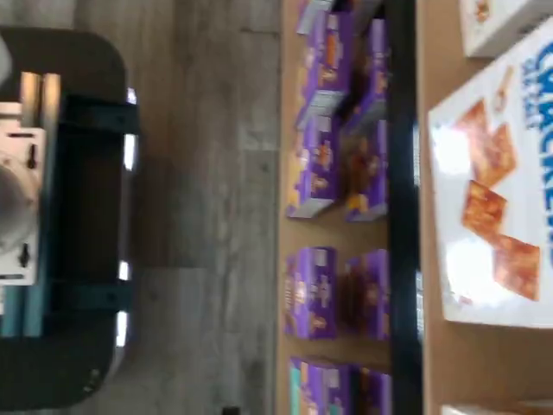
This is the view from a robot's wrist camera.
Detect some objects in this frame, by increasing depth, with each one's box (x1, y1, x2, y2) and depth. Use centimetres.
white cracker box: [429, 19, 553, 329], 28.0 cm
white cracker box: [459, 0, 553, 57], 33.9 cm
purple snack box: [309, 363, 353, 415], 76.4 cm
purple snack box: [294, 247, 336, 339], 77.7 cm
purple snack box: [360, 367, 392, 415], 80.7 cm
purple snack box: [286, 116, 339, 218], 81.1 cm
purple snack box: [364, 250, 390, 340], 82.5 cm
purple snack box: [296, 12, 353, 130], 84.7 cm
purple snack box: [289, 357, 309, 414], 87.6 cm
purple snack box: [284, 255, 296, 335], 89.3 cm
purple snack box: [346, 120, 388, 221], 89.5 cm
purple snack box: [344, 19, 388, 135], 89.9 cm

